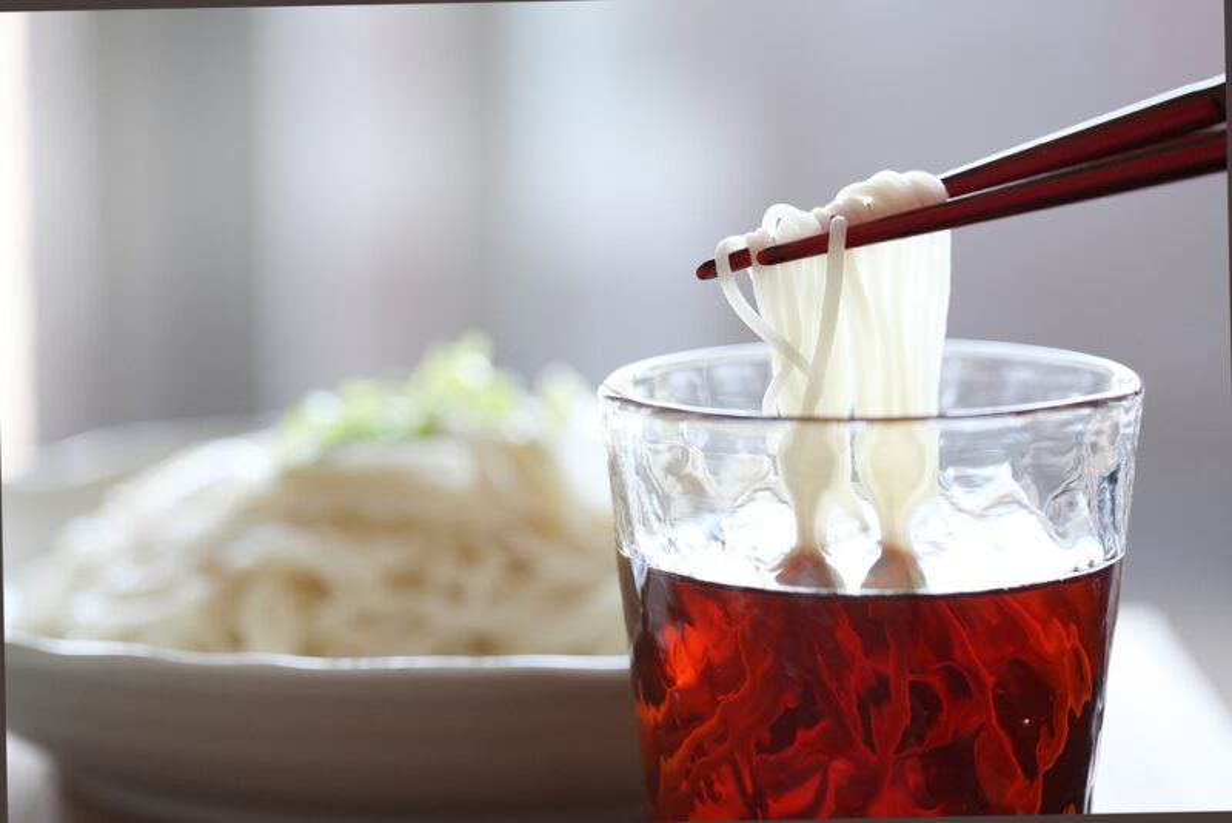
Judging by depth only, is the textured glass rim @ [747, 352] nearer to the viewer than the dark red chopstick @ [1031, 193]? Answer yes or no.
No.
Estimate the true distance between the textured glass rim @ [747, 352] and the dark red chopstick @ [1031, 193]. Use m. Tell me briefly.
Estimated: 0.075 m.
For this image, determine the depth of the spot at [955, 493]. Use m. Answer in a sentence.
The depth is 0.314 m.
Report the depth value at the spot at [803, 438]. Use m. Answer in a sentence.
The spot at [803, 438] sits about 0.305 m away.
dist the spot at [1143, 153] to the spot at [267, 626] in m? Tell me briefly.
Close to 0.259 m.
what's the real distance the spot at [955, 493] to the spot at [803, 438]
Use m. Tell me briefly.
0.027 m or so.
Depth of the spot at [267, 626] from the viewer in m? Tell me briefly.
Close to 0.484 m.
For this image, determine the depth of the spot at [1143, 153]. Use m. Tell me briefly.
Maybe 0.302 m.
